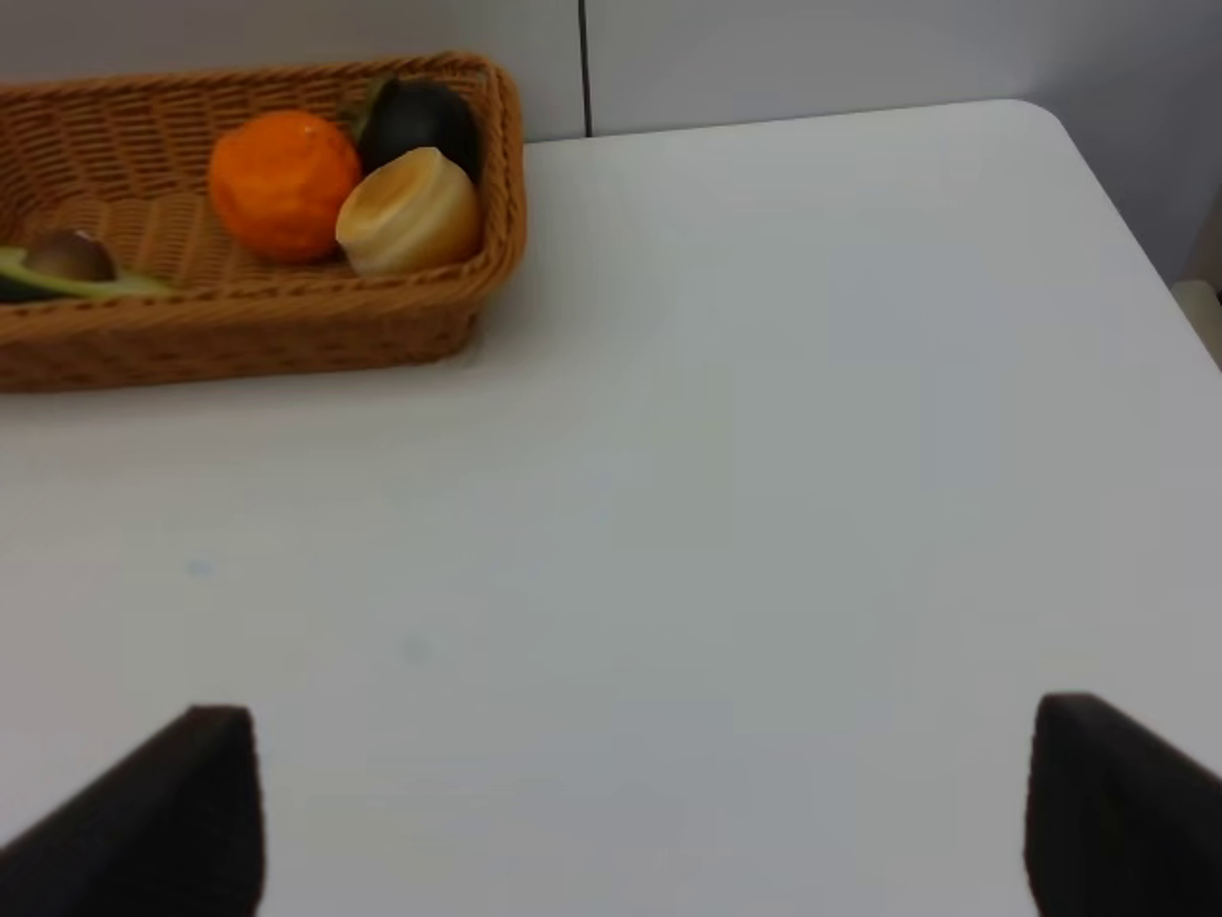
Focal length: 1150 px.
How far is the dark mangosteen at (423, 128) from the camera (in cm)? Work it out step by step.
Physical span: about 6.4 cm
Edge pixels: (354, 122), (479, 133)
Span in pixels = sqrt((479 - 354)^2 + (133 - 122)^2) = 125 px
Depth = focal length * physical span / span in pixels = 1150 * 6.4 / 125 = 58.9 cm
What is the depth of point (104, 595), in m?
0.457
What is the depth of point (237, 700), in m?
0.422
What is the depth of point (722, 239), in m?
0.583
